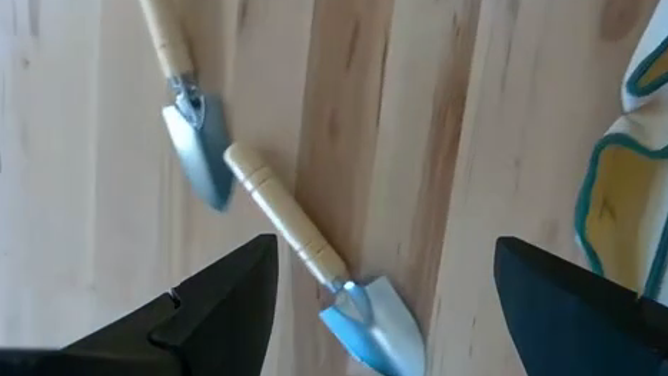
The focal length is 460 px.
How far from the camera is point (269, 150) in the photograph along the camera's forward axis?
270 mm

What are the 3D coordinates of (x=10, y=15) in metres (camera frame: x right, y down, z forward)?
(-0.207, -0.111, 0.297)

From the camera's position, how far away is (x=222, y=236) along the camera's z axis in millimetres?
286

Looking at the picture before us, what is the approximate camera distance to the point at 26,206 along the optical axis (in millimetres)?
318

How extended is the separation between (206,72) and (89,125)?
0.089m

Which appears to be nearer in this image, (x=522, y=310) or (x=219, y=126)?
(x=522, y=310)

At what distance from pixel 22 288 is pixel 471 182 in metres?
0.315

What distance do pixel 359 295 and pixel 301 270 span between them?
3.8 cm

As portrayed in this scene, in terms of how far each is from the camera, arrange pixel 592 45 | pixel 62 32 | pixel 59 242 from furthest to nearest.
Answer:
pixel 59 242 → pixel 62 32 → pixel 592 45

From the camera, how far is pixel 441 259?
25.6cm

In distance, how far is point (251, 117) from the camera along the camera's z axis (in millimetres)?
270

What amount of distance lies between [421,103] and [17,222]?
284mm

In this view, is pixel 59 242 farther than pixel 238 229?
Yes

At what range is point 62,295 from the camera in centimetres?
32.3

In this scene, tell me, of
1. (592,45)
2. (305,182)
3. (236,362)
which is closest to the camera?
(236,362)

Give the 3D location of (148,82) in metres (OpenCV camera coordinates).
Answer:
(-0.113, -0.064, 0.282)

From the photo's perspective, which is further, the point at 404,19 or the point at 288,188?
the point at 288,188

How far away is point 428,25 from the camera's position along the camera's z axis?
238 millimetres

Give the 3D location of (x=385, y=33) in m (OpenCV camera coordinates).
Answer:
(0.027, -0.082, 0.244)

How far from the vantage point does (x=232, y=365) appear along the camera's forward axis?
3.04 inches

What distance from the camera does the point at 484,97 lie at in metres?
0.237

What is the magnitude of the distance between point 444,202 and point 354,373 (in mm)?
118

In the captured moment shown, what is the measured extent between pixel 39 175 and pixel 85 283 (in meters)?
0.079
